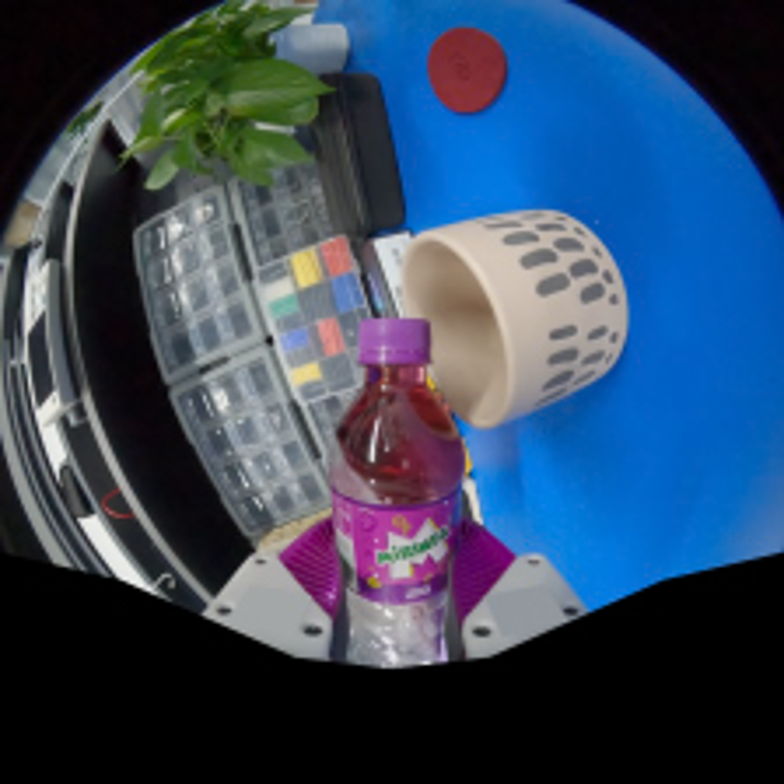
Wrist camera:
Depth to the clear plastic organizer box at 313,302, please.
Around 36.5 centimetres.
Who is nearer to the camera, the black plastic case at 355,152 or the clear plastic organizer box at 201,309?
The black plastic case is in front.
